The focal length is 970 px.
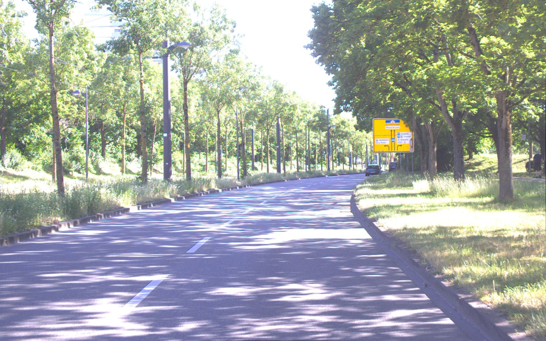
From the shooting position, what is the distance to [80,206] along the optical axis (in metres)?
22.7

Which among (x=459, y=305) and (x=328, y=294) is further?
(x=328, y=294)

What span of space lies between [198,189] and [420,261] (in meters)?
27.8

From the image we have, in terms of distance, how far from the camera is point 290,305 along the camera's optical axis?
10.0 m

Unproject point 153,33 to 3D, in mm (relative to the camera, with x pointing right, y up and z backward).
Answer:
(-4199, 4732, -34728)

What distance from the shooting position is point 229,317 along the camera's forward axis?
9.25 meters

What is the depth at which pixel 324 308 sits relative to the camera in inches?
387

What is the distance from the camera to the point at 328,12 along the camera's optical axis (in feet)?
119

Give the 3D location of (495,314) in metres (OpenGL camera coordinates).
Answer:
(1.98, -1.30, -8.61)

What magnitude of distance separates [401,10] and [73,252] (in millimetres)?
12934

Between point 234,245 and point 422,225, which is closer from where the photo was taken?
point 234,245

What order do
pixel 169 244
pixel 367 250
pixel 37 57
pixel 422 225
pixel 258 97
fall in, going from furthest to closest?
pixel 258 97
pixel 37 57
pixel 422 225
pixel 169 244
pixel 367 250

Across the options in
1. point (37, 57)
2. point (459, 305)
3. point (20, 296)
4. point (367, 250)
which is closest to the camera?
point (459, 305)

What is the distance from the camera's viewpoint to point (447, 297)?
1069 cm

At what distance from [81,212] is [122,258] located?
812 centimetres

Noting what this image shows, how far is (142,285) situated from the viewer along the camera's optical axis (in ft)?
37.9

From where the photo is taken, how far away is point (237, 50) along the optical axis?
46.2 meters

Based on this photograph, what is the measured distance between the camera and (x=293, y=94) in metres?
78.3

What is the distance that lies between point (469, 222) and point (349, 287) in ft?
29.0

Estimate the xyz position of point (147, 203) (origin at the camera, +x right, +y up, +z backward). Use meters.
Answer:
(-3.77, -1.11, -29.71)

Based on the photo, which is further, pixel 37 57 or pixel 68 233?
pixel 37 57

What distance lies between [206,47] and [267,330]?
3931cm

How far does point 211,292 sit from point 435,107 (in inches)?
1239
